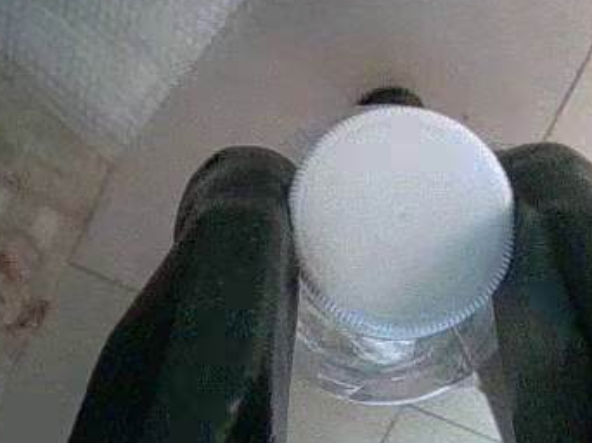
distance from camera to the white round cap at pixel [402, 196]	84 millimetres.
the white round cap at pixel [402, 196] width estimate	26 millimetres.
